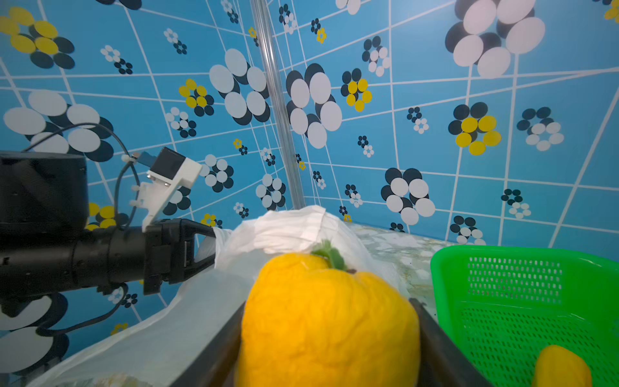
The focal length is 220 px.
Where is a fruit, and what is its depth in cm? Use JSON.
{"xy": [329, 329], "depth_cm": 6.4}
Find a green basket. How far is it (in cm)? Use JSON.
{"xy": [521, 300], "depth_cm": 38.1}
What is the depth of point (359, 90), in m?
0.65
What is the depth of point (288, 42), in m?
0.74
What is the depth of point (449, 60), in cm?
49.5
